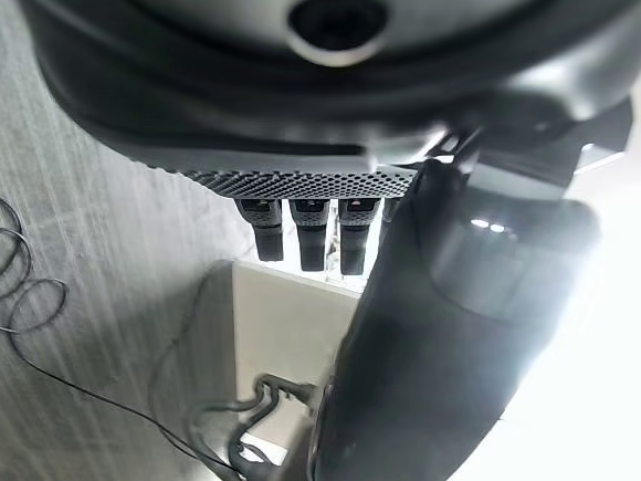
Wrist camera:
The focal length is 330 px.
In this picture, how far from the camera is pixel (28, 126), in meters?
About 0.685 m from the camera.
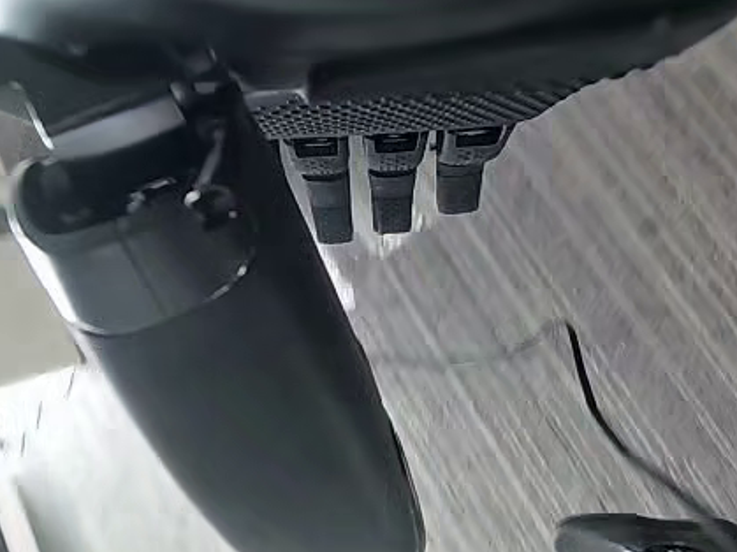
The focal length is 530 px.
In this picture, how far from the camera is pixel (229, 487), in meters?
About 0.071 m from the camera.
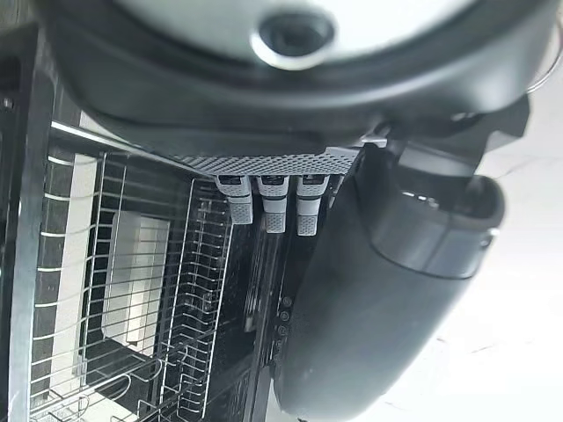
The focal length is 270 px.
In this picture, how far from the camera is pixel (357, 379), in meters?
About 0.072 m from the camera.
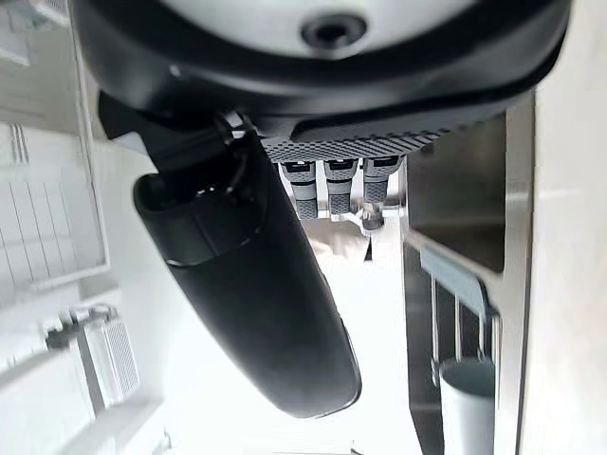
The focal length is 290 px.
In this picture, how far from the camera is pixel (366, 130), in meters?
About 0.064 m from the camera.
